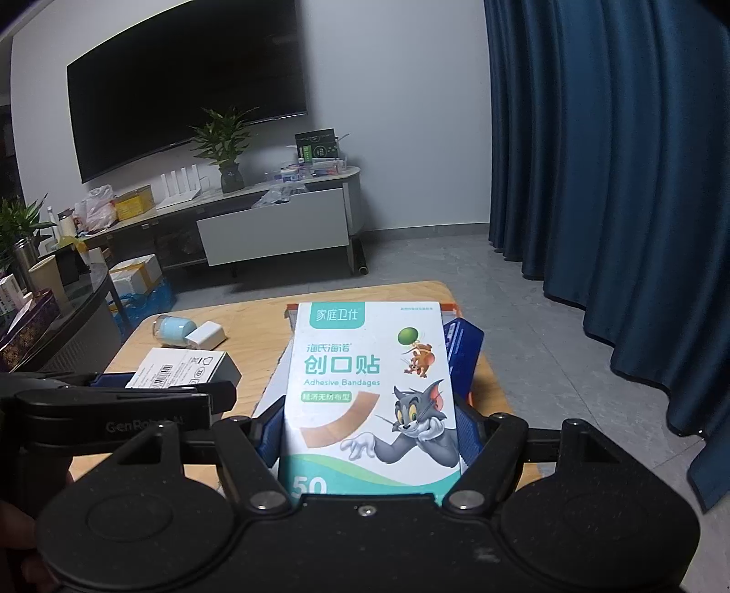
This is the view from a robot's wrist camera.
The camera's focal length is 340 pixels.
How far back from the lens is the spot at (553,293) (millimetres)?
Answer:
~1197 millimetres.
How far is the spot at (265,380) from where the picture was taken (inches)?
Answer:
~15.7 inches.
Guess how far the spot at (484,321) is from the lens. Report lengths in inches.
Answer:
~44.9 inches.
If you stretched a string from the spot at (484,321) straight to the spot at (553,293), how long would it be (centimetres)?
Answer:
~34.8 centimetres.
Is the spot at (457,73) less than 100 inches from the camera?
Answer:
Yep.
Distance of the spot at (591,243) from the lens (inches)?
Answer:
~39.1 inches.
